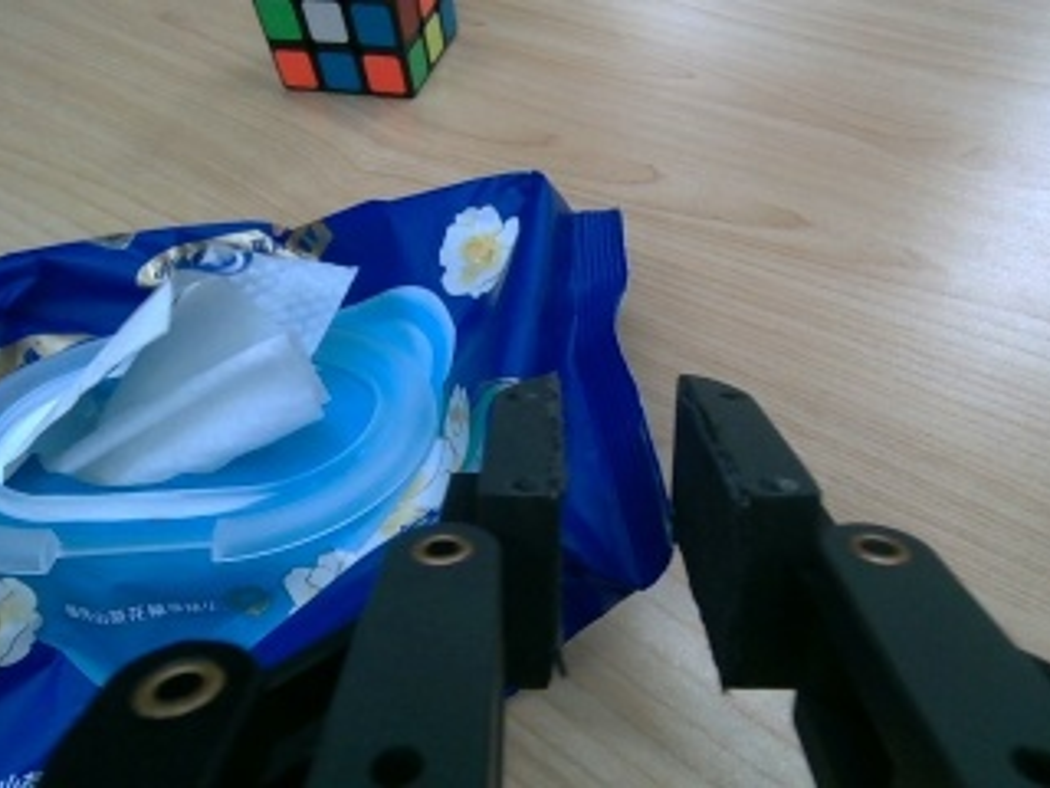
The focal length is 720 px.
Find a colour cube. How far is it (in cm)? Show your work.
Pixel: (349, 44)
Edges: (270, 47), (444, 47)
Span in the image = 444 - 270 = 174 px
Physical span: about 6.5 cm
Depth = focal length * physical span / span in the image = 720 * 6.5 / 174 = 26.9 cm
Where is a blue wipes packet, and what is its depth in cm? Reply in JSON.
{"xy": [50, 566], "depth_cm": 14.2}
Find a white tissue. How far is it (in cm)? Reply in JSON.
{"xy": [201, 385], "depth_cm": 15.2}
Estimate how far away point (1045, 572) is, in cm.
14.9
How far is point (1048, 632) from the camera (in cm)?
14.2
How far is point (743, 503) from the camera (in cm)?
7.3
